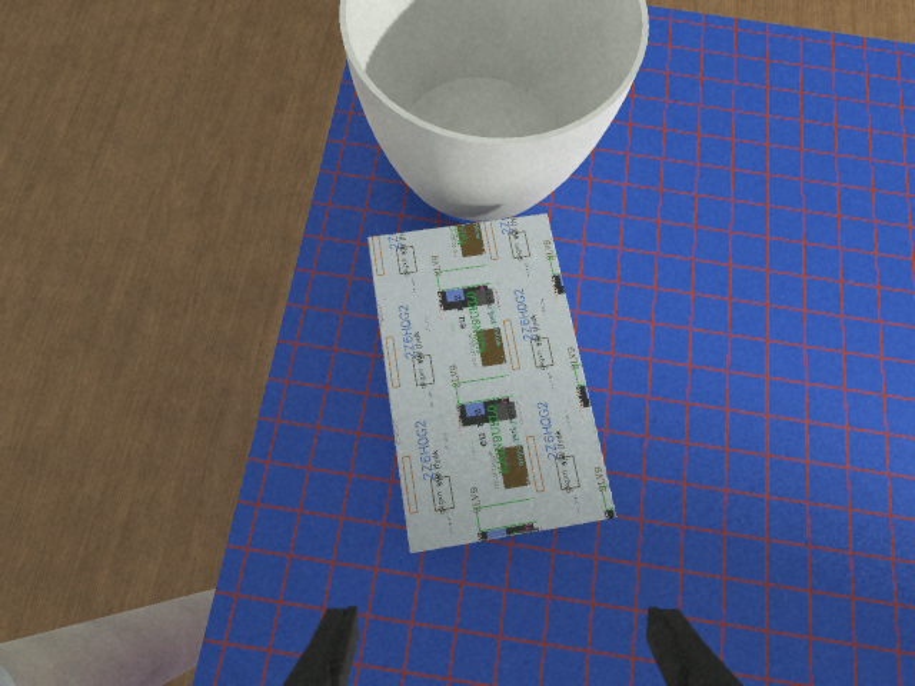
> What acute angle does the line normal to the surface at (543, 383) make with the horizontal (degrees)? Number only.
90
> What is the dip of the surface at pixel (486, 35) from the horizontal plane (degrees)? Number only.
74
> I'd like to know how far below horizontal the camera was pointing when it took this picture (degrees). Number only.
73
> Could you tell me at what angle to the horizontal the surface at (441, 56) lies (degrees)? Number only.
73
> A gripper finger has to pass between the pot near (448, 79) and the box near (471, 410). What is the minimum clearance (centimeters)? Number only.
2
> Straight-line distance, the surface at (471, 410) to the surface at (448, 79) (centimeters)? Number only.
35
